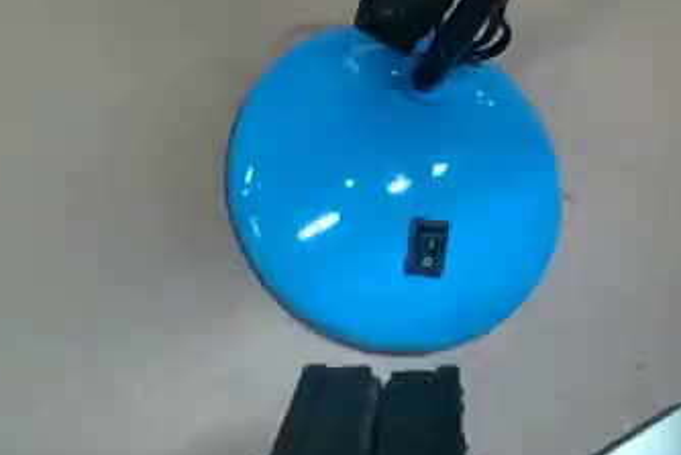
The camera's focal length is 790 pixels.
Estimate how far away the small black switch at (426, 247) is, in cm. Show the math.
Physical size ~ 1.9 cm
Edge pixels: (423, 273), (430, 221)
Size in the image = sqrt((430 - 423)**2 + (273 - 221)**2) = 52 px
Depth = focal length * physical size / size in the image = 790 * 1.9 / 52 = 28.9 cm
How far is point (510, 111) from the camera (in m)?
0.344
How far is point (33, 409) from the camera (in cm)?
25.5
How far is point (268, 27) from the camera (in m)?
0.332
